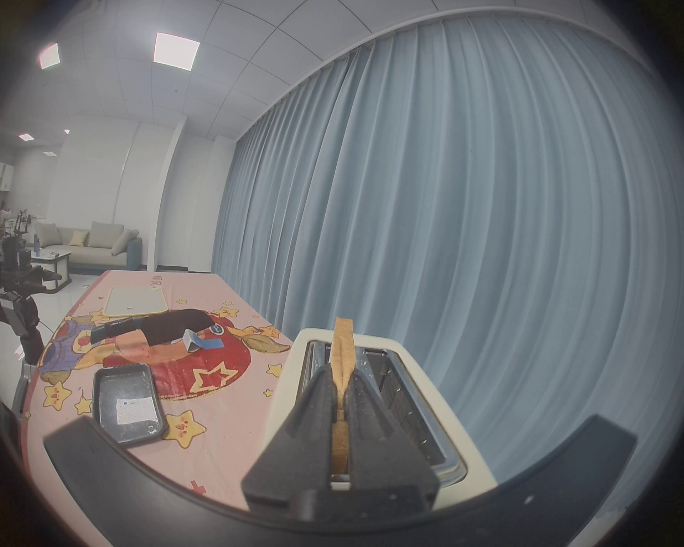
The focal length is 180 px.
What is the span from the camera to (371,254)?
88.6cm

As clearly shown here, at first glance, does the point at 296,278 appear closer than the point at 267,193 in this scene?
Yes

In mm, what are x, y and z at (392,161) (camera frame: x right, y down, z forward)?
(257, -563, 822)

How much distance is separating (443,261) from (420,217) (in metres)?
0.208

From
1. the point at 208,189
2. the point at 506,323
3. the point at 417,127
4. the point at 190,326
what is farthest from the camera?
the point at 208,189

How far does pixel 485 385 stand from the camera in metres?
0.508

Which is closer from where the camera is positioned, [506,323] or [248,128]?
[506,323]

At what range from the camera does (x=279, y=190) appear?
4.835 ft

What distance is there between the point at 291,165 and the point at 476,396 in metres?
1.876

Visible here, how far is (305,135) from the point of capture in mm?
1265

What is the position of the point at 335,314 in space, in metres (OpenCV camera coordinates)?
(-0.031, 0.216, 0.961)

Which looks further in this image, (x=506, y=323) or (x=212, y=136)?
(x=212, y=136)

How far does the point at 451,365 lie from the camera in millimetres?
576

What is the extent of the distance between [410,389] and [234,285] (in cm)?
243.4

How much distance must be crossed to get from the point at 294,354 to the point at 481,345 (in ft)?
2.268

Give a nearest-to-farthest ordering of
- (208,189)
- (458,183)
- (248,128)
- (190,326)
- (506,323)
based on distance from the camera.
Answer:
(190,326)
(506,323)
(458,183)
(248,128)
(208,189)

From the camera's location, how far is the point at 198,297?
562 mm

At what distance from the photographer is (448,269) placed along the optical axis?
0.635 m

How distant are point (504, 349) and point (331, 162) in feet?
4.296

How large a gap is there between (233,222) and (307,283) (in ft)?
6.350

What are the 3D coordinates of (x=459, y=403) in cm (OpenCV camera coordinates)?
(46.8, 52.0, 56.4)

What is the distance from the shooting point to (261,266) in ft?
5.394

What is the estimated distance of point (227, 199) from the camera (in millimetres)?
2812
